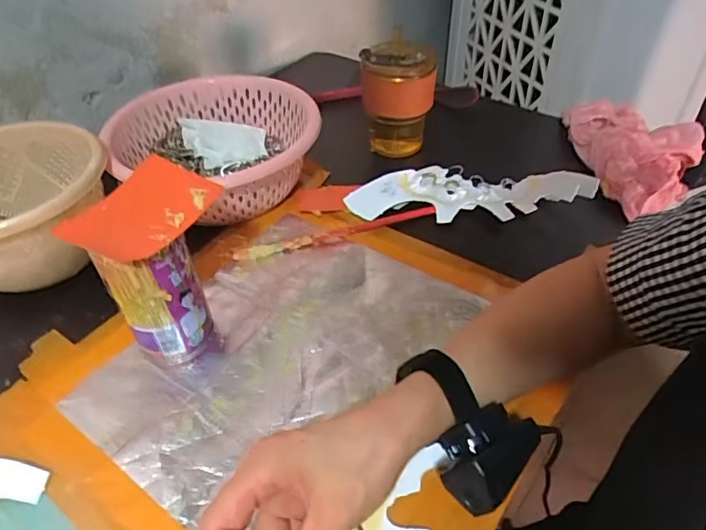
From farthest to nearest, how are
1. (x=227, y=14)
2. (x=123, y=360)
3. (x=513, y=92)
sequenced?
(x=513, y=92) > (x=227, y=14) > (x=123, y=360)

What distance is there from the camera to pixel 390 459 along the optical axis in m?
0.282

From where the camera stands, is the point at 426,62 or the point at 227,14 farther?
the point at 227,14

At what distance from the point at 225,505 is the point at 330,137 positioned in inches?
23.51

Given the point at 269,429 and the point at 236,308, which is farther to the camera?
the point at 236,308

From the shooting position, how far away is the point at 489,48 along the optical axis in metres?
0.894

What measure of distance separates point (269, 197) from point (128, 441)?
0.266m

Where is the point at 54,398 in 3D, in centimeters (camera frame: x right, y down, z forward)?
(-23.3, 10.4, 40.4)

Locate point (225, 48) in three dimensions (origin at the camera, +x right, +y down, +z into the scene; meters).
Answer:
(-0.180, -0.306, 0.731)

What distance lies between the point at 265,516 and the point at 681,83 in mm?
758

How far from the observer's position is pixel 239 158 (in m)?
0.600

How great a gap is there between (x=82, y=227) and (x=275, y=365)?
177 millimetres

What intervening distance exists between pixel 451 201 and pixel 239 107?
28.0 centimetres

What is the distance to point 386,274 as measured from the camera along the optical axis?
1.628 feet

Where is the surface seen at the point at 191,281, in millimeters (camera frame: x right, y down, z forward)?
(-127, 13, 406)

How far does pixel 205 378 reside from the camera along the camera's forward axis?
417 millimetres

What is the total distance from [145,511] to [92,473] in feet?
0.169

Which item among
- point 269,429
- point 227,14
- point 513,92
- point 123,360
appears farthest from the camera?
point 513,92

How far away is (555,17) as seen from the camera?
770mm

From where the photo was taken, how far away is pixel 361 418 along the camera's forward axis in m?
0.297

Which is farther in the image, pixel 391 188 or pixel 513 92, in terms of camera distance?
pixel 513 92

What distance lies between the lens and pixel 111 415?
0.393m

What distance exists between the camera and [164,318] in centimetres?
40.0
